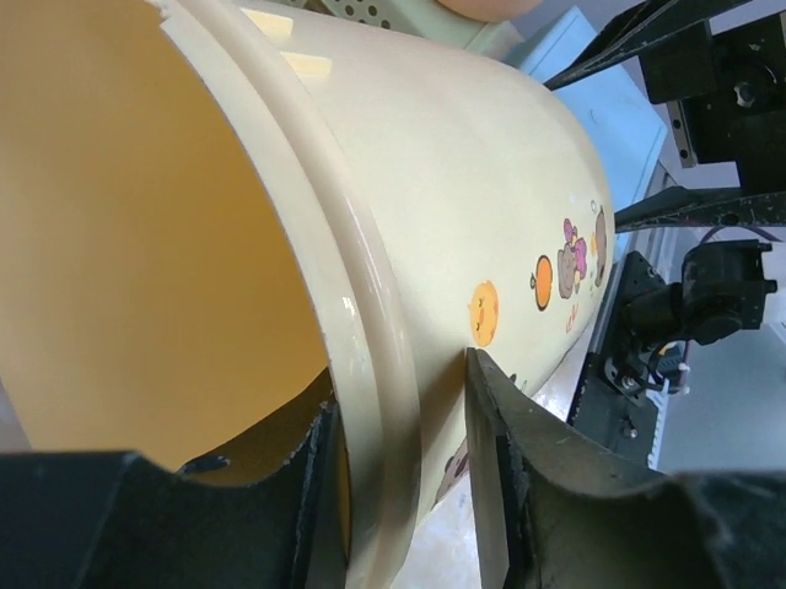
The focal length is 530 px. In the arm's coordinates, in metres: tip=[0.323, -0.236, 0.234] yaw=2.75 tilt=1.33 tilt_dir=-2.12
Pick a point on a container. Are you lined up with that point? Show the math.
Container: at (203, 207)
Going straight down, the gripper lands at: (412, 363)
Error right in the image ≈ -0.053 m
Error up in the image ≈ 0.072 m
Image right, in the arm's axes = (cos(yaw), sin(yaw)) = (cos(2.75), sin(2.75)) = (-0.924, 0.382)
Image up, in the arm's axes = (-sin(yaw), cos(yaw)) = (-0.382, -0.924)
Move = error right × image right + error up × image up = -0.053 × (-0.924, 0.382) + 0.072 × (-0.382, -0.924) = (0.021, -0.087) m
New position = tip + move = (0.323, -0.236) + (0.021, -0.087) = (0.344, -0.323) m
Distance to move = √(0.021² + (-0.087)²) = 0.089 m
Lined up (within 0.02 m)? 0.089 ≥ 0.02, so no
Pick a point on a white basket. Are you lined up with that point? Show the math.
White basket: at (459, 31)
Going straight down, the gripper lands at: (412, 363)
Error right in the image ≈ 0.128 m
Error up in the image ≈ 0.346 m
Image right, in the arm's axes = (cos(yaw), sin(yaw)) = (cos(2.75), sin(2.75)) = (-0.924, 0.382)
Image up, in the arm's axes = (-sin(yaw), cos(yaw)) = (-0.382, -0.924)
Move = error right × image right + error up × image up = 0.128 × (-0.924, 0.382) + 0.346 × (-0.382, -0.924) = (-0.250, -0.271) m
New position = tip + move = (0.323, -0.236) + (-0.250, -0.271) = (0.073, -0.507) m
Distance to move = √((-0.250)² + (-0.271)²) = 0.369 m
Lined up (within 0.02 m)? 0.369 ≥ 0.02, so no
